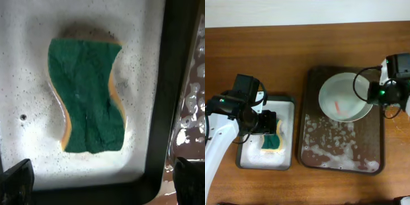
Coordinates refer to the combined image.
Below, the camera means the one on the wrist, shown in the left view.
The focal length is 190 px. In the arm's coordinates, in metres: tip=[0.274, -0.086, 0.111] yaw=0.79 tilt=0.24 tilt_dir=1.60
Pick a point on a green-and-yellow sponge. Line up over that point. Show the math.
Green-and-yellow sponge: at (88, 97)
Where the gripper would land: (90, 111)
Error right in the picture ≈ -0.001 m
Error up in the picture ≈ 0.014 m
Picture right, in the arm's axes = (cos(yaw), sin(yaw)) = (cos(0.79), sin(0.79)) = (0.704, 0.710)
Picture up, in the arm's axes = (-sin(yaw), cos(yaw)) = (-0.710, 0.704)
Move = error right × picture right + error up × picture up = -0.001 × (0.704, 0.710) + 0.014 × (-0.710, 0.704) = (-0.011, 0.009) m
Target = tip + move = (0.274, -0.086) + (-0.011, 0.009) = (0.263, -0.077) m
Length of the move = √((-0.011)² + 0.009²) = 0.014 m
Lined up before moving (within 0.02 m)? 0.014 < 0.02, so yes
